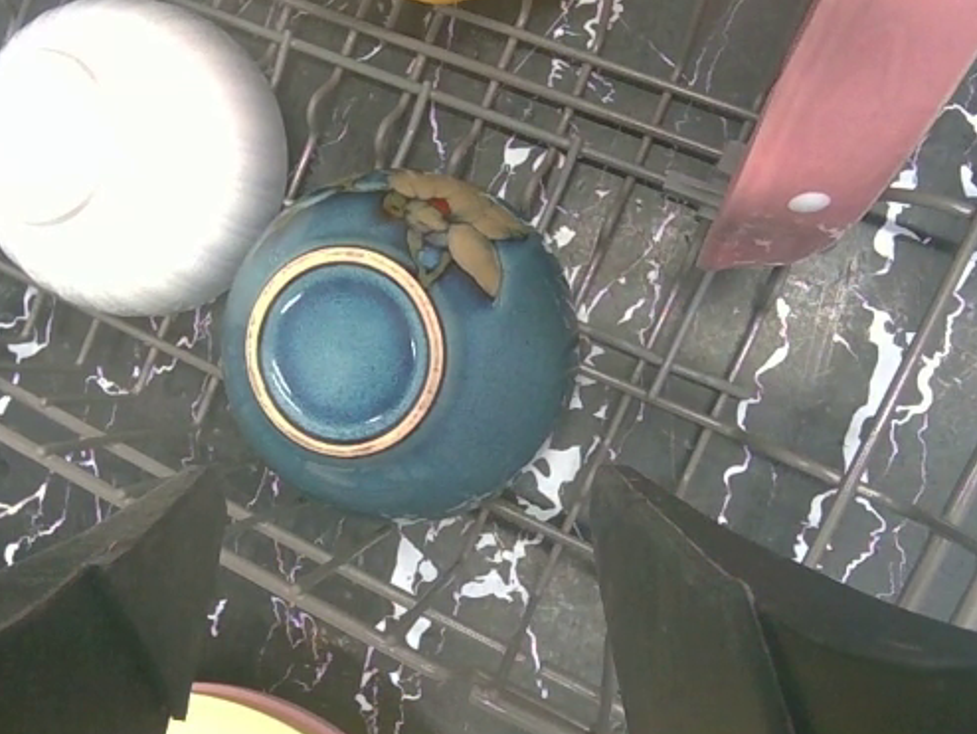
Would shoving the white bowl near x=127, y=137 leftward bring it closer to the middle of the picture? no
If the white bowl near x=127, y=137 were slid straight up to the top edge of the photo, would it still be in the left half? yes
